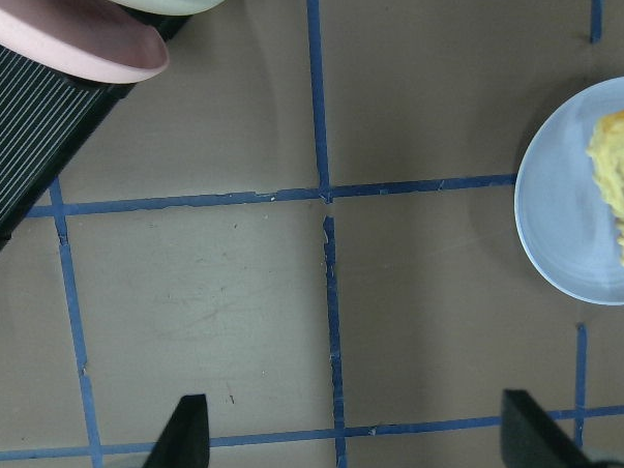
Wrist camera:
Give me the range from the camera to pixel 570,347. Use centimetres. Approx. 46.4 centimetres
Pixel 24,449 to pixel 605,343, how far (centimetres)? Approx. 57.5 centimetres
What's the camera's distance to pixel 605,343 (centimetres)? Approx. 46.4 centimetres
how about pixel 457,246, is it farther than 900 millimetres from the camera No
